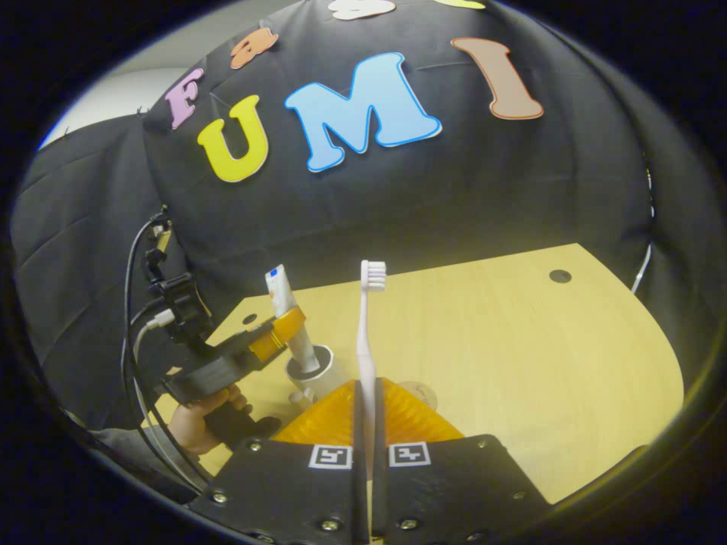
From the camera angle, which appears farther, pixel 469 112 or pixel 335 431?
pixel 469 112

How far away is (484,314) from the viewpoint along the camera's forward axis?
0.419m

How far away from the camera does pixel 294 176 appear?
625mm

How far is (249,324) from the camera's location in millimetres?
650

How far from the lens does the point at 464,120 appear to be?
40.4 cm

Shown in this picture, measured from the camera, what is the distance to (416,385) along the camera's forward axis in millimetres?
313

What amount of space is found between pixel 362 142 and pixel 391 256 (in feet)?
1.154

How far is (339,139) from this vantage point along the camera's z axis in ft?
1.716

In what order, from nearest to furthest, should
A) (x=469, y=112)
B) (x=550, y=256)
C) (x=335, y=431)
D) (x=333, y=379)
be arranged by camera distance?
(x=335, y=431) < (x=333, y=379) < (x=469, y=112) < (x=550, y=256)

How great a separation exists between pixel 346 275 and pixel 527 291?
51.2 centimetres

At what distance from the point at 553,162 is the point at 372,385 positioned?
65.2cm

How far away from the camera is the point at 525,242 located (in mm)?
538

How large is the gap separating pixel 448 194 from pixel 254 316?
674mm

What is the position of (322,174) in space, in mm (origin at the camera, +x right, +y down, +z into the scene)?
(-109, -298, 596)

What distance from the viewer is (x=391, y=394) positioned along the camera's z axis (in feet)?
0.376

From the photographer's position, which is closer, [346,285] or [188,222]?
[346,285]

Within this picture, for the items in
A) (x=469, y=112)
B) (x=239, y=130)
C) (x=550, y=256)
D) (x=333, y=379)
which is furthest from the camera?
(x=239, y=130)

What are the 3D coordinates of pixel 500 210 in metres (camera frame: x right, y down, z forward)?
(0.336, -0.177, 0.511)

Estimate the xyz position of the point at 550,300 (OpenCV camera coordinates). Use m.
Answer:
(0.374, 0.059, 0.377)

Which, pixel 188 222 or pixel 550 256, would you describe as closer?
pixel 550 256

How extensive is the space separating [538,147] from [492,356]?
537 millimetres

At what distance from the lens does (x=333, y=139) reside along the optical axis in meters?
0.528

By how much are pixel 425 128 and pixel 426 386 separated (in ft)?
1.859
